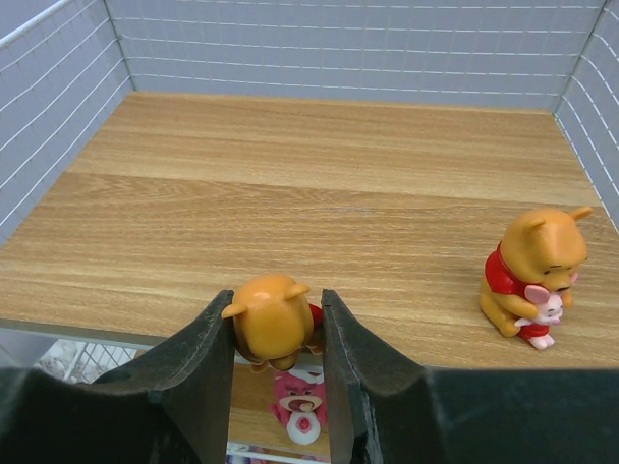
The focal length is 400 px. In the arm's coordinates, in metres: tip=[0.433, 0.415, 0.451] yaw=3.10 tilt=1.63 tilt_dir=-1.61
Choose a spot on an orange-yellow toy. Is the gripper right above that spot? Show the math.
Orange-yellow toy: pixel (276, 321)
Spot straight below the gripper: (295, 439)
Gap right in the image ~ 0.001 m
Gap up in the image ~ -0.019 m, ignoring height (the point only appears above the landing spot because of the viewpoint)
Image right, in the arm's axes = (cos(yaw), sin(yaw)) = (cos(3.10), sin(3.10)) = (-0.999, 0.042)
Image up, in the arm's axes = (-sin(yaw), cos(yaw)) = (-0.042, -0.999)
Move = gap right * image right + gap up * image up = 0.001 * (-0.999, 0.042) + (-0.019) * (-0.042, -0.999) = (0.000, 0.019) m
Goal = tip + move = (0.433, 0.415) + (0.000, 0.019) = (0.433, 0.434) m
Length of the move = sqrt(0.000**2 + 0.019**2) = 0.019 m
Lined up (within 0.02 m)? 0.019 < 0.02, so yes
